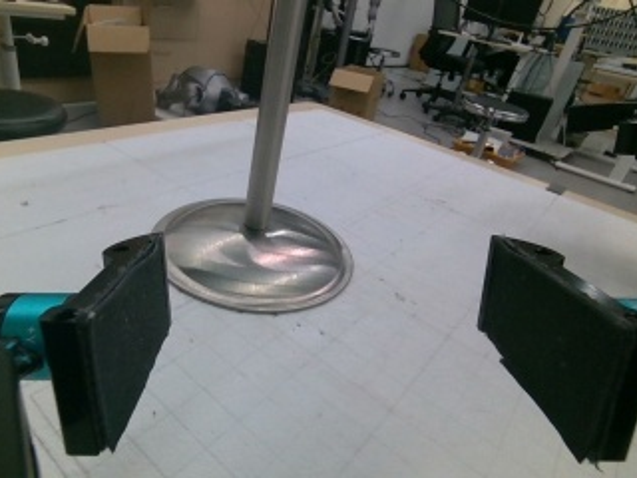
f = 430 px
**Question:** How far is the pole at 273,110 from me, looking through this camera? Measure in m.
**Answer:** 0.265 m.

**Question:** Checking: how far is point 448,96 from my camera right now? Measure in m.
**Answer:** 3.840 m.

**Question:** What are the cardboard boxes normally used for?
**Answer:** Storing or shipping things

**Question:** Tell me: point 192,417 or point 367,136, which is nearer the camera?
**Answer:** Point 192,417.

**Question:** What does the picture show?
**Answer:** A metal pole on a round, shiny base stands on a white surface between two black gripper fingers, with a cluttered workspace behind it.

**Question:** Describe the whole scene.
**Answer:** Two black gripper pads frame a large white surface marked with faint grid lines, where a metal pole rises from a round, shiny base. Behind it is a cluttered room with cardboard boxes, stools, an office chair and desks.

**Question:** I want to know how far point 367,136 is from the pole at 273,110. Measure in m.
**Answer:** 0.392 m.

